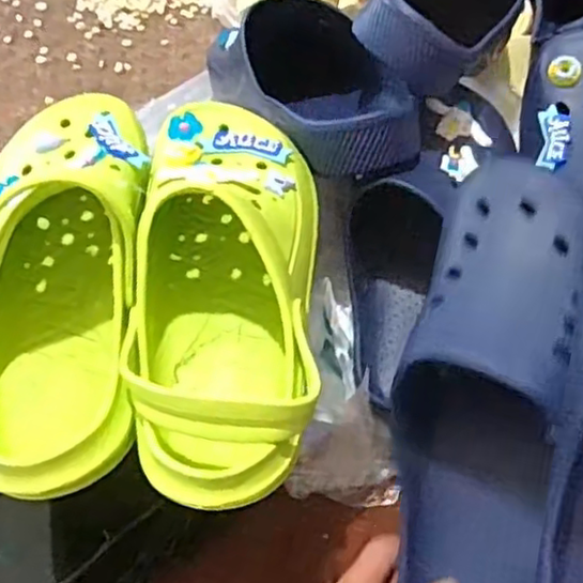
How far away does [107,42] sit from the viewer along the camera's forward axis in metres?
0.84

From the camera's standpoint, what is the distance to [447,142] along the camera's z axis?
537 millimetres

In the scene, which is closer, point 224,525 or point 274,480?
point 274,480

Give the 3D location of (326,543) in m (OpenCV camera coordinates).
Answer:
(0.026, 0.182, 0.521)

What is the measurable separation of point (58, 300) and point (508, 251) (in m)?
0.29

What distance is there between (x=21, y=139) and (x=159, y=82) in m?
0.31

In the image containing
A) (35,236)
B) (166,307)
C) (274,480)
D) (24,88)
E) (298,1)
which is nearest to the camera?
(274,480)

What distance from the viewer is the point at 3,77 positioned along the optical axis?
794mm

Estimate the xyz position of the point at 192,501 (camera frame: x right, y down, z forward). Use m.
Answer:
(-0.050, 0.105, 0.366)

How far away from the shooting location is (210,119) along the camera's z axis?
51.3cm

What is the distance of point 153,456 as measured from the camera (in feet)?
1.24

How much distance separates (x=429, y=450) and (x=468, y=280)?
10.0 cm

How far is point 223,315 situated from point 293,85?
0.27 metres

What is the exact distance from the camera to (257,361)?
1.436 ft

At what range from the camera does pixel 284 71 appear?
24.53 inches

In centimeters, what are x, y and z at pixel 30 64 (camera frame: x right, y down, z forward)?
(-29.6, -25.8, 81.4)

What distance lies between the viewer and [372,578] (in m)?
0.40

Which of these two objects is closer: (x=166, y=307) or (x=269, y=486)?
(x=269, y=486)

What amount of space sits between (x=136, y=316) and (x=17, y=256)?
14.1cm

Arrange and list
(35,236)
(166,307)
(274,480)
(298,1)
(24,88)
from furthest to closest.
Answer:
1. (24,88)
2. (298,1)
3. (35,236)
4. (166,307)
5. (274,480)

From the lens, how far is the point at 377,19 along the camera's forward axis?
1.639 ft

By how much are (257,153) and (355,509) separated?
0.27 meters
